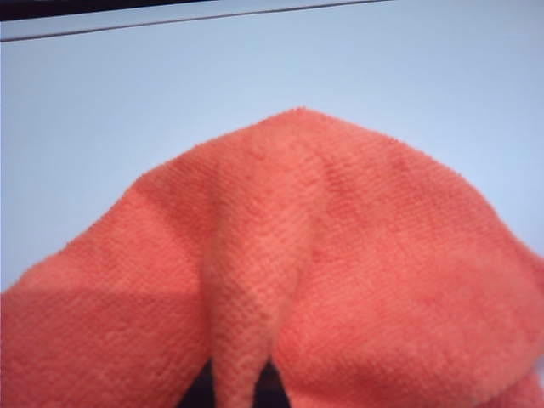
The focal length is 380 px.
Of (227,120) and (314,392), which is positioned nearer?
(314,392)

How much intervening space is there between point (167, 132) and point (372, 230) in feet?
0.315

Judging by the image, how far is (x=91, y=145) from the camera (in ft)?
0.517

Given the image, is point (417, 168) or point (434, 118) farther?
point (434, 118)

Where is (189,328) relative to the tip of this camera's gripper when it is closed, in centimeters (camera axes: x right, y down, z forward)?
(-1.6, -0.4, 1.3)

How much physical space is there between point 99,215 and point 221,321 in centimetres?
7.5

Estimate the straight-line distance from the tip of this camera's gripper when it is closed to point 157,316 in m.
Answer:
0.029

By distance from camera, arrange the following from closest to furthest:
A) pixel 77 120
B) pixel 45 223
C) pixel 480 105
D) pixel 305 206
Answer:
pixel 305 206 < pixel 45 223 < pixel 77 120 < pixel 480 105

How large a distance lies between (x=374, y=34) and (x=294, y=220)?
0.490 feet

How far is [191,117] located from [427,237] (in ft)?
0.356

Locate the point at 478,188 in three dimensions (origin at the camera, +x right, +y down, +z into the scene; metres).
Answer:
(0.082, -0.007, 0.160)

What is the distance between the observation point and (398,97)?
7.30 inches

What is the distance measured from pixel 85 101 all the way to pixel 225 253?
114mm

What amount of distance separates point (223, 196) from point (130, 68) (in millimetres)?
110

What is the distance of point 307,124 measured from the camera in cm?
12.3

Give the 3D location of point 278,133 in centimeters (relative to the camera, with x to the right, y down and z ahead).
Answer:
(0.0, -2.2, 11.8)

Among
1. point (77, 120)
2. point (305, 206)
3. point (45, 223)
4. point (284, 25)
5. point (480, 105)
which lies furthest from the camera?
point (284, 25)

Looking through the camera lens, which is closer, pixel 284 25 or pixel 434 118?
pixel 434 118

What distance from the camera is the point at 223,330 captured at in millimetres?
92

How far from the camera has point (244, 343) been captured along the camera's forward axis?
0.294 ft

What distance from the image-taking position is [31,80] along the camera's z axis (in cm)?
17.4

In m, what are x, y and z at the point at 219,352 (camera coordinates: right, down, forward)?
(-0.014, 0.034, 0.090)

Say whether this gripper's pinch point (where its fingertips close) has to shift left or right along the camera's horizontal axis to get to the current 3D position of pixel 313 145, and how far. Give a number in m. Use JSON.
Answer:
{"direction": "right", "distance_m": 0.019}

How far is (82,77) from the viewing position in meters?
0.177

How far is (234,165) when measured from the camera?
0.369ft

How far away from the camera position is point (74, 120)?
16.4 centimetres
